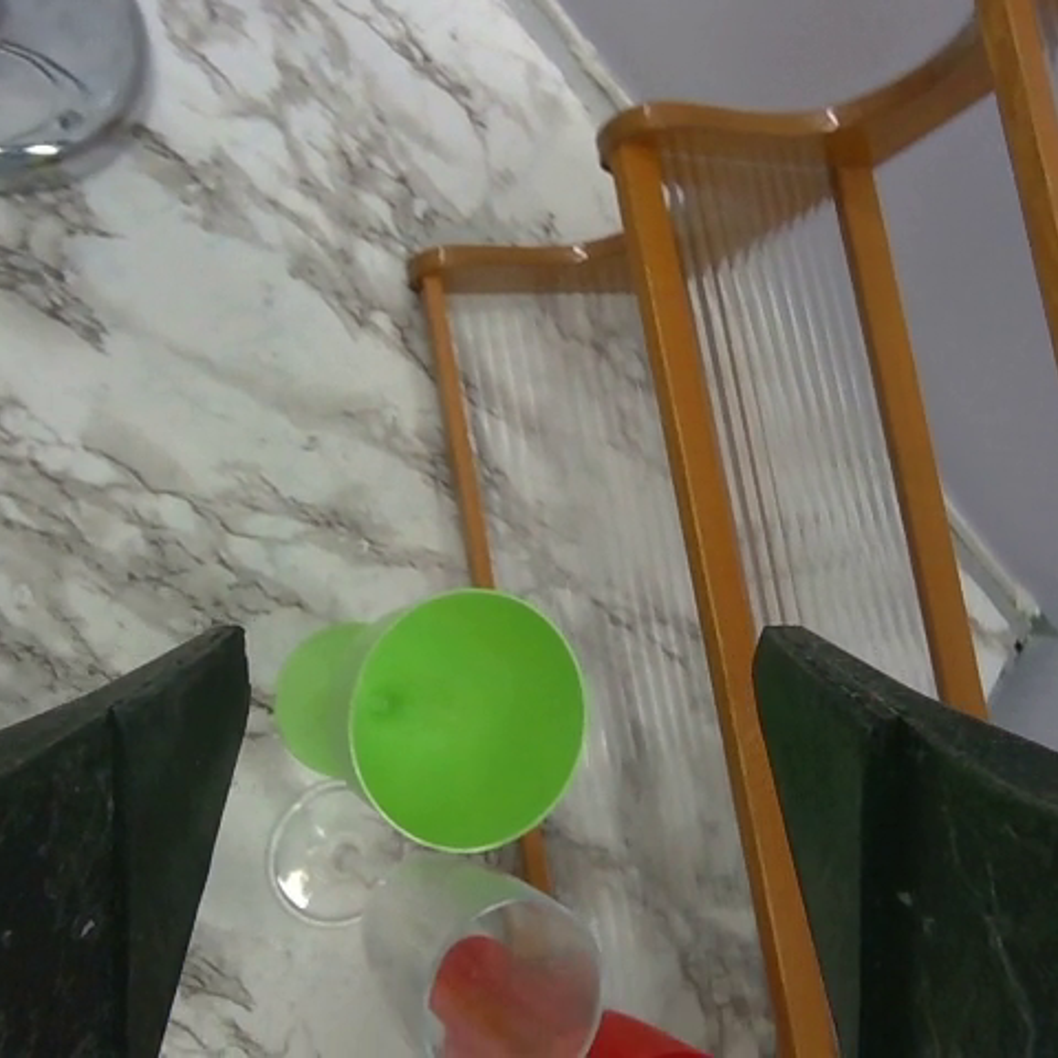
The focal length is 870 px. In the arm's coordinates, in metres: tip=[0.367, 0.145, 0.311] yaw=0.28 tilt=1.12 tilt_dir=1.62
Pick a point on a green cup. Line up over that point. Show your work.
Green cup: pixel (446, 706)
Spot straight below the gripper: (245, 679)
Error right in the picture ~ 0.071 m
Error up in the picture ~ -0.012 m
Picture right, in the arm's axes = (cos(yaw), sin(yaw)) = (cos(0.28), sin(0.28)) = (0.961, 0.276)
Picture up, in the arm's axes = (-sin(yaw), cos(yaw)) = (-0.276, 0.961)
Move = error right * picture right + error up * picture up = 0.071 * (0.961, 0.276) + (-0.012) * (-0.276, 0.961) = (0.072, 0.008) m
New position = tip + move = (0.367, 0.145) + (0.072, 0.008) = (0.439, 0.153) m
Length of the move = sqrt(0.072**2 + 0.008**2) = 0.072 m
Lined up already (within 0.02 m)? 0.072 >= 0.02, so no
